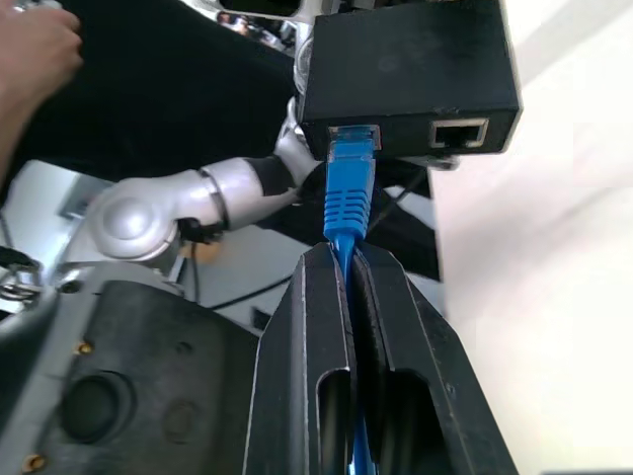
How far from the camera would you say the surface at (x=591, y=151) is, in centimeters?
~29.4 cm
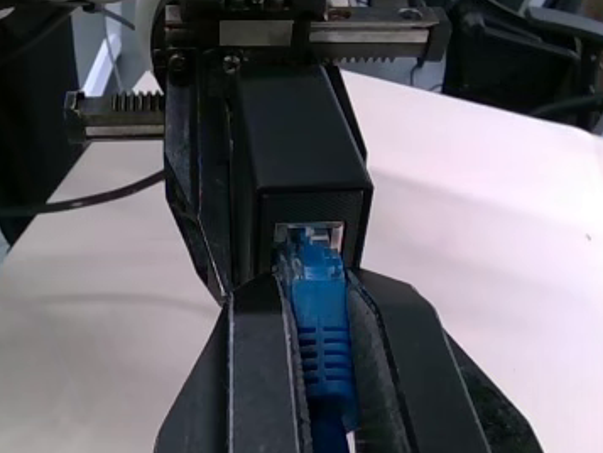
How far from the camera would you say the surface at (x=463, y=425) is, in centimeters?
~6.5 cm
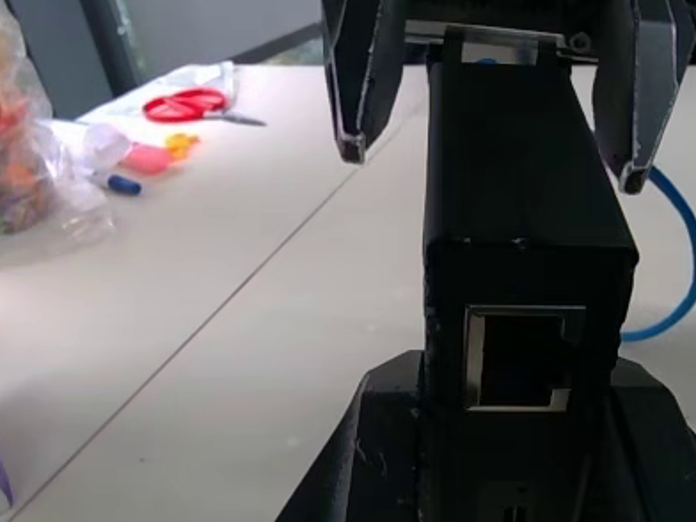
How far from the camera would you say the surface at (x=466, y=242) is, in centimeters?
~7.1 cm
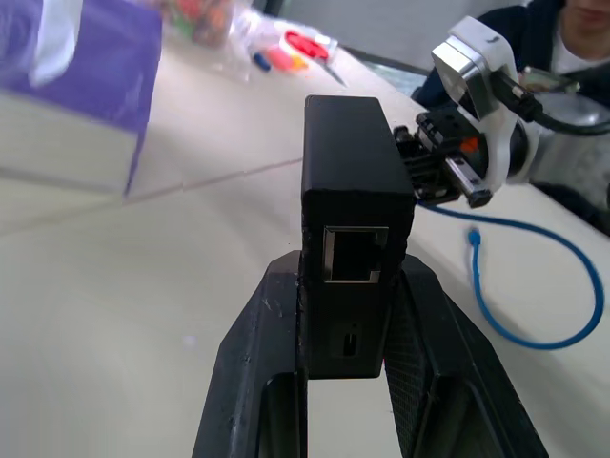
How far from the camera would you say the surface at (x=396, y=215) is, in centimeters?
~7.0 cm
